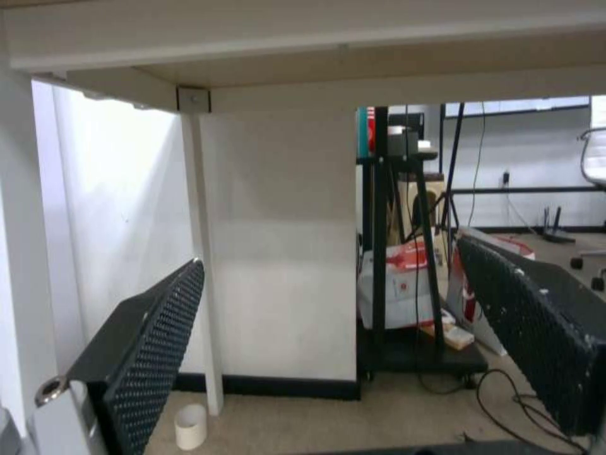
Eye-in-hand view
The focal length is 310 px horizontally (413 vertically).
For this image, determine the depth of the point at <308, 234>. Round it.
90 cm
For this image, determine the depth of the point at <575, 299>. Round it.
7 cm
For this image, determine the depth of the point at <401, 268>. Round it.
108 cm
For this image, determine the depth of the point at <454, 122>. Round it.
257 cm
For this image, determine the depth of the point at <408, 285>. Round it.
106 cm
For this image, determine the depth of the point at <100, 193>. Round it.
95 cm
